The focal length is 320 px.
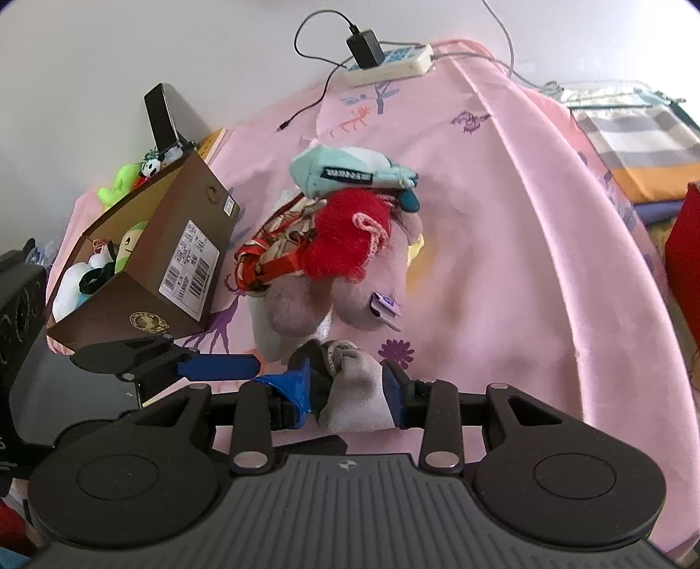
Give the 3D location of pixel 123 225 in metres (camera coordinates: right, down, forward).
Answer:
(-0.379, -0.100, 0.448)

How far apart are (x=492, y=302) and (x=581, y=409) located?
99 millimetres

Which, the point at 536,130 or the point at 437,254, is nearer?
the point at 437,254

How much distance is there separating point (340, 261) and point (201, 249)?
259mm

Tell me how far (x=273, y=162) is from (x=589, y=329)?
46.9cm

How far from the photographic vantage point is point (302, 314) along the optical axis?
0.186 metres

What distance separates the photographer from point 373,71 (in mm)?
492

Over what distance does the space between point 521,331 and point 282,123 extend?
1.852 ft

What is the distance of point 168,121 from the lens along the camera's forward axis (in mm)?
606

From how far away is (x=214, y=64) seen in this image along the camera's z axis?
0.558 meters

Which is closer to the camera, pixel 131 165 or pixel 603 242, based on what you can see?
pixel 603 242

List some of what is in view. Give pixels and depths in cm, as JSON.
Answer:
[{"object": "brown cardboard box", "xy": [174, 244], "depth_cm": 30.5}, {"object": "power strip", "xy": [389, 65], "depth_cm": 47.2}]

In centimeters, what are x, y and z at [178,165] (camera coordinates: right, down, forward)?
(-23.1, -16.2, 37.8)

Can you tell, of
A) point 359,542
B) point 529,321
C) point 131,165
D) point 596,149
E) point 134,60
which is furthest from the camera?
point 131,165

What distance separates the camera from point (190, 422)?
0.214 feet

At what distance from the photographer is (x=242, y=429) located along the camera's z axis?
6.5 cm

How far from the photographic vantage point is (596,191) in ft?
0.727

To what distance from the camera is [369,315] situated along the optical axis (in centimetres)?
16.5
